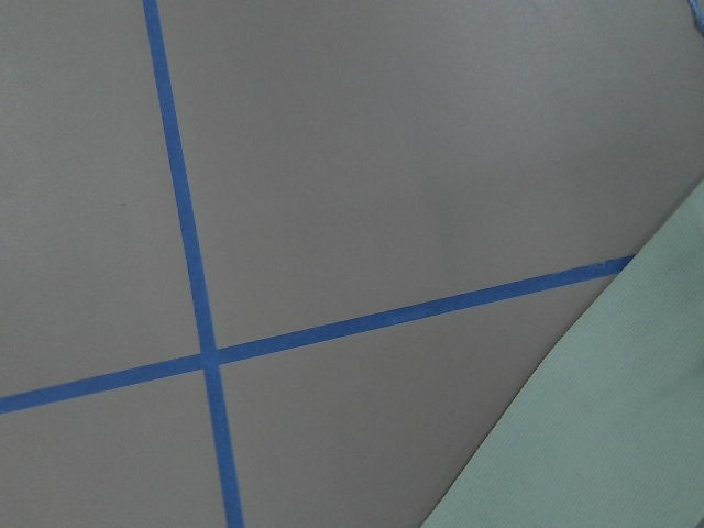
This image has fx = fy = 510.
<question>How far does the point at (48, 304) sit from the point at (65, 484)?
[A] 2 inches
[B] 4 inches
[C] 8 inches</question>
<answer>[B]</answer>
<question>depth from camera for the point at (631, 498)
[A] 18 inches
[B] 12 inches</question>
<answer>[B]</answer>
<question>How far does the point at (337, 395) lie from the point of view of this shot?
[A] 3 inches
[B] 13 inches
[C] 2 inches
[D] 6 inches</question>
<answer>[B]</answer>
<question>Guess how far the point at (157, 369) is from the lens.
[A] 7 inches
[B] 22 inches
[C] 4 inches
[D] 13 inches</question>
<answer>[D]</answer>
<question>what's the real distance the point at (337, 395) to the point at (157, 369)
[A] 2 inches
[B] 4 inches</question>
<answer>[B]</answer>
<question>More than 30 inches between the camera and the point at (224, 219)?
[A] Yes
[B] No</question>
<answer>[B]</answer>
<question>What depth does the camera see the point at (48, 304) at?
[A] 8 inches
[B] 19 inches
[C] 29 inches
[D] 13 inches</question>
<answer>[D]</answer>
